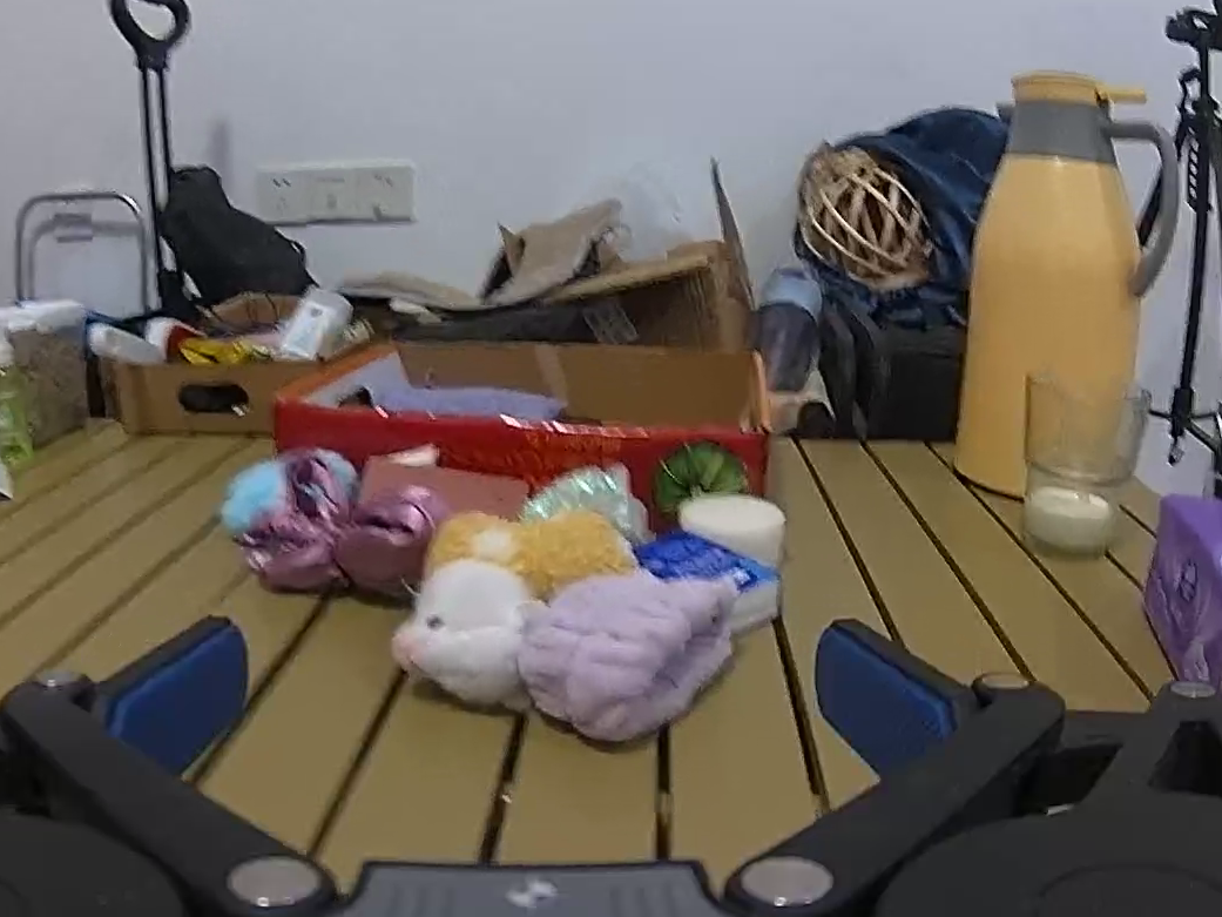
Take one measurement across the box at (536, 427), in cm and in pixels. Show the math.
True size ≈ 32.1 cm
Edges: (274, 418), (767, 436)
Size in pixels = √((767 − 274)² + (436 − 418)²) = 493 px
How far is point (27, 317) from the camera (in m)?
0.704
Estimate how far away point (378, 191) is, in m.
1.288
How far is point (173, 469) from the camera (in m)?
0.670
